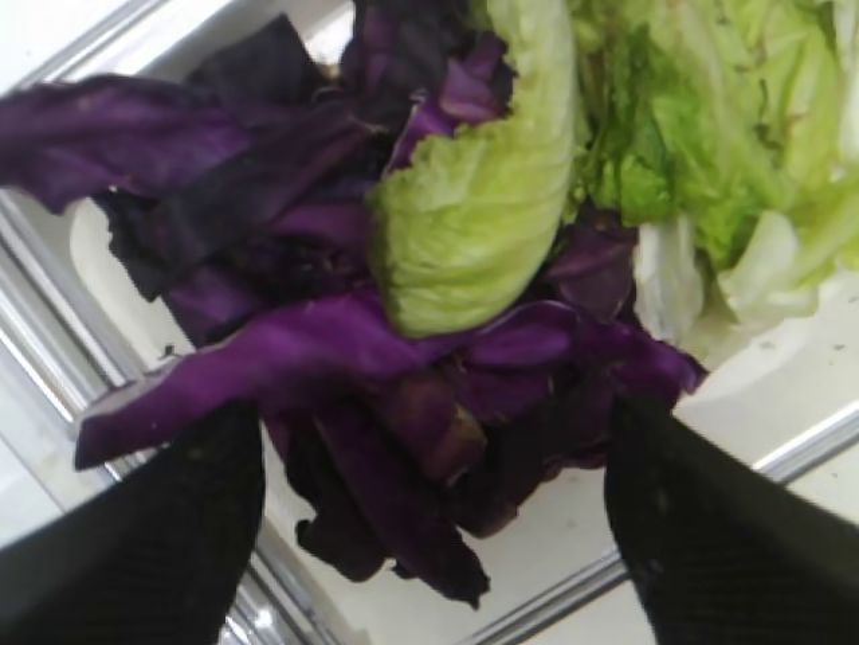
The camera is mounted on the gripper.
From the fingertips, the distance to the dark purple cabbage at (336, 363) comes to 0.024 m.
